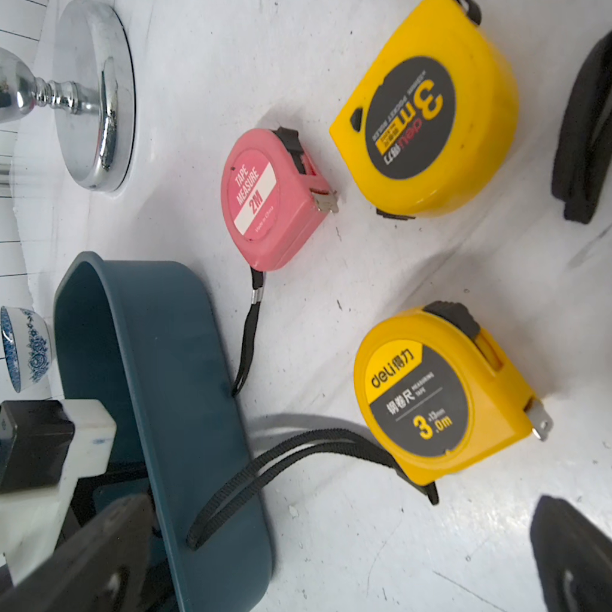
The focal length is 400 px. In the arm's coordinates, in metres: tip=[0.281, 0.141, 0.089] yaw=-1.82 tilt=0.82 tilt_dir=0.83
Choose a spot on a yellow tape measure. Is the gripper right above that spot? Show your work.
Yellow tape measure: pixel (450, 404)
Where the gripper would land: (452, 442)
Error right in the picture ≈ -0.001 m
Error up in the picture ≈ 0.013 m
Picture right, in the arm's axes = (cos(yaw), sin(yaw)) = (cos(-1.82), sin(-1.82)) = (-0.247, -0.969)
Picture up, in the arm's axes = (-sin(yaw), cos(yaw)) = (0.969, -0.247)
Move = error right × picture right + error up × picture up = -0.001 × (-0.247, -0.969) + 0.013 × (0.969, -0.247) = (0.013, -0.002) m
Goal = tip + move = (0.281, 0.141) + (0.013, -0.002) = (0.294, 0.139) m
Length of the move = √(0.013² + (-0.002)²) = 0.013 m
Lined up (within 0.02 m)? 0.013 < 0.02, so yes
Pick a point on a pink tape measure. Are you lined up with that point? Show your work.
Pink tape measure: pixel (279, 199)
Where the gripper would land: (452, 442)
Error right in the picture ≈ -0.091 m
Error up in the picture ≈ 0.079 m
Picture right, in the arm's axes = (cos(yaw), sin(yaw)) = (cos(-1.82), sin(-1.82)) = (-0.247, -0.969)
Picture up, in the arm's axes = (-sin(yaw), cos(yaw)) = (0.969, -0.247)
Move = error right × picture right + error up × picture up = -0.091 × (-0.247, -0.969) + 0.079 × (0.969, -0.247) = (0.099, 0.069) m
Goal = tip + move = (0.281, 0.141) + (0.099, 0.069) = (0.380, 0.210) m
Length of the move = √(0.099² + 0.069²) = 0.121 m
Lined up (within 0.02 m)? 0.121 ≥ 0.02, so no
